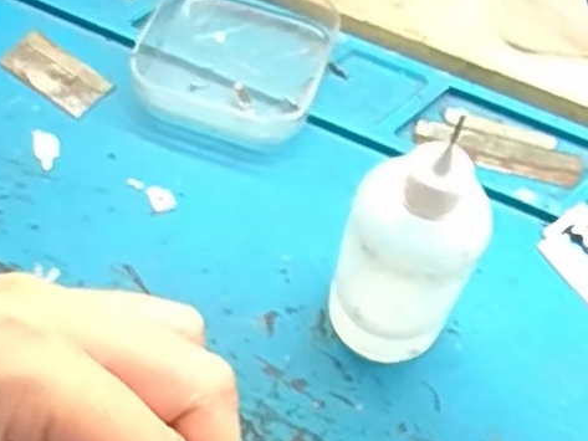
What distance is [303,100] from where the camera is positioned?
312mm

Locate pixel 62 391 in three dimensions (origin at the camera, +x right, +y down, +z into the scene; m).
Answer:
(-0.047, 0.035, 0.182)

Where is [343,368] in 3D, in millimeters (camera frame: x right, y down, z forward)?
(15, 44, 269)

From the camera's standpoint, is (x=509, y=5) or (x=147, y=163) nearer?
(x=147, y=163)

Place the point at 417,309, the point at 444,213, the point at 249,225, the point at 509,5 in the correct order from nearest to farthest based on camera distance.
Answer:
1. the point at 444,213
2. the point at 417,309
3. the point at 249,225
4. the point at 509,5

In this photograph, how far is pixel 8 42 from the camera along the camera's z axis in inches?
12.63

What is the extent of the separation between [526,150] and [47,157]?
0.162 meters

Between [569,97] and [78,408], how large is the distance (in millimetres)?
226

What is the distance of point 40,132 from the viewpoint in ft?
0.988

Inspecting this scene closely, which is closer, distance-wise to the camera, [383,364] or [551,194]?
[383,364]

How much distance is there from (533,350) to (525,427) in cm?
2.5

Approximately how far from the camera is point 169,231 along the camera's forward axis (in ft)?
0.947

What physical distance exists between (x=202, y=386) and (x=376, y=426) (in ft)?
0.238

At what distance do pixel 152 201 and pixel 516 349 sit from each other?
0.123 metres

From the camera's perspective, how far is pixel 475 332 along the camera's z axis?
279 mm

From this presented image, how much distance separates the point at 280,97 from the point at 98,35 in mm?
71

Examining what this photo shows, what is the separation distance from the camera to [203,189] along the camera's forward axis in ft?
0.979

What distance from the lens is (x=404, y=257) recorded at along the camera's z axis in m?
0.226

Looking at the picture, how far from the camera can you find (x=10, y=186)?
0.290 metres

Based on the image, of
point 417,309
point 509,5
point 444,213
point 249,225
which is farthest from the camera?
point 509,5

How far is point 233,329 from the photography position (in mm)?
271

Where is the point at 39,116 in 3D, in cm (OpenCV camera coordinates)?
(-8.7, -3.6, 30.6)

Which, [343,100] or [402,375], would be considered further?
[343,100]
